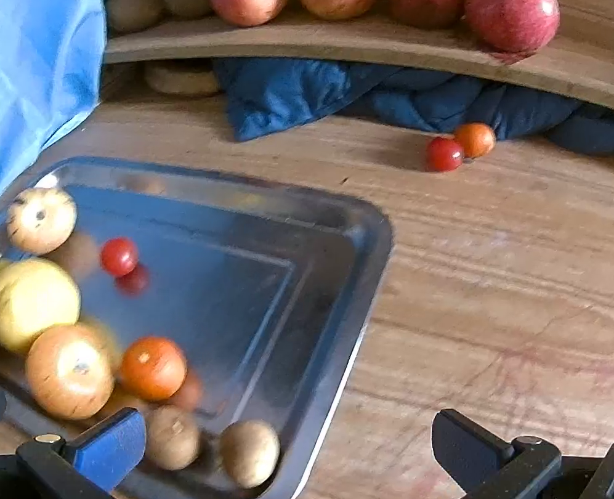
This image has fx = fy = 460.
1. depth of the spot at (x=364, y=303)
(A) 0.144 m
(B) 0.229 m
B
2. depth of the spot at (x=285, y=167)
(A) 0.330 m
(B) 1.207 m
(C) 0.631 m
A
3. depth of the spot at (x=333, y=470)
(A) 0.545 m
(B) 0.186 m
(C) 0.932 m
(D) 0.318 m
B
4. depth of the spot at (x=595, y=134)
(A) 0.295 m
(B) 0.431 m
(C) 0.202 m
A
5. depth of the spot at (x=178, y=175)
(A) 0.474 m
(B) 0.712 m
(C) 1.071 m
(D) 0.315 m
D
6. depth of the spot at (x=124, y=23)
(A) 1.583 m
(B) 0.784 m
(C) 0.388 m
C
